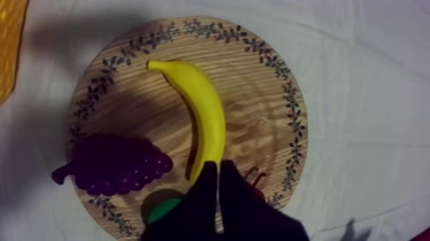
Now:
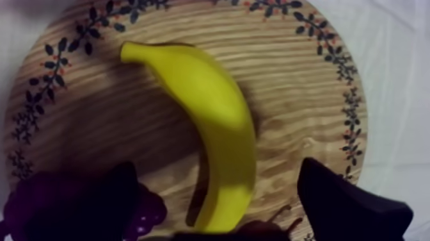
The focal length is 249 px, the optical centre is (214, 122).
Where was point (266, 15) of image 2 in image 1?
[226, 42]
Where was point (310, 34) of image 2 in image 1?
[254, 51]
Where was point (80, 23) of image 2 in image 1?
[123, 48]
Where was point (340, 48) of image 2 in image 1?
[275, 57]
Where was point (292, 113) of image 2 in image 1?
[248, 99]
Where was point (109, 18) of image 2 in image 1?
[140, 46]
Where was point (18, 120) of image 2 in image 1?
[81, 104]
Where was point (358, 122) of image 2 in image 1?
[297, 105]
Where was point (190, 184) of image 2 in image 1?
[187, 147]
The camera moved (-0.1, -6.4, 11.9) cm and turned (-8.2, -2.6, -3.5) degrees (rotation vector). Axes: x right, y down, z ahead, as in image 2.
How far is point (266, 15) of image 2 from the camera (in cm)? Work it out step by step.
Match in image 1: (226, 42)
Lens distortion: too large to triangulate
Depth by eye ≈ 15.6 cm
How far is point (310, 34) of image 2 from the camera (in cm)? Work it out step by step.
Match in image 1: (254, 51)
Lens distortion: too large to triangulate
Depth by eye ≈ 16.9 cm
